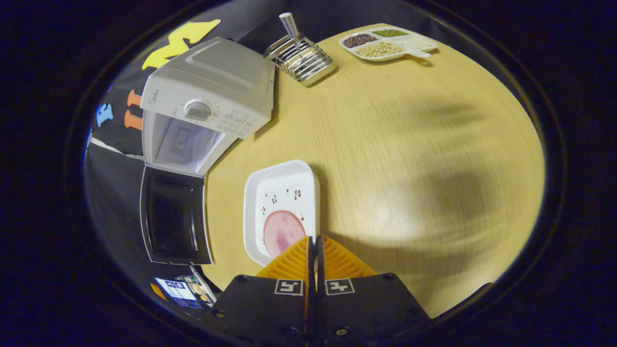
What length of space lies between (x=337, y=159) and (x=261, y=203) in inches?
5.12

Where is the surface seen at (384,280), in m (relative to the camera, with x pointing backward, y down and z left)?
(-0.058, 0.063, -0.041)

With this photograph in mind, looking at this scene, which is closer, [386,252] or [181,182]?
[386,252]

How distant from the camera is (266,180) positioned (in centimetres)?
21.9

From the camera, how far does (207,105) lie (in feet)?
0.530

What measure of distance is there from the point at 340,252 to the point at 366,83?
0.738 feet

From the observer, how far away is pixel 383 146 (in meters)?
0.137

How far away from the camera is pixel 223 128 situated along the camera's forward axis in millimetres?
221

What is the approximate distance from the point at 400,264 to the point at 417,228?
42 millimetres

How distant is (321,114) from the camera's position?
193 millimetres

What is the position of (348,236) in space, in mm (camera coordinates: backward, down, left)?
(-138, 67, -38)

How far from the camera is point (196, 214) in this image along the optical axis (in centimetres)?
37.3

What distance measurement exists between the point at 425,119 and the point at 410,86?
0.060m

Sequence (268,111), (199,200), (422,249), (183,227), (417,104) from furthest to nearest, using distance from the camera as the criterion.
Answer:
(199,200) → (183,227) → (268,111) → (417,104) → (422,249)

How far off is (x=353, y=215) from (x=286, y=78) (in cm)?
34.0

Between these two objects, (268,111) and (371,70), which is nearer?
(371,70)

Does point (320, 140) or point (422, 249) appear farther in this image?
point (320, 140)

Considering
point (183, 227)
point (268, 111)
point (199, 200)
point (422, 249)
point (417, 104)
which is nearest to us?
point (422, 249)

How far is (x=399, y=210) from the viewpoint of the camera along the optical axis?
11.6 centimetres

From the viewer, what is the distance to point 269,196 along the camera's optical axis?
20.7 cm

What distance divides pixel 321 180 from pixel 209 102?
202 millimetres

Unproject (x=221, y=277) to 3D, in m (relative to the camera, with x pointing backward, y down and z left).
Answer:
(-0.303, 0.339, 0.264)

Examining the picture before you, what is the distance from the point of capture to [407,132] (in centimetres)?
12.4
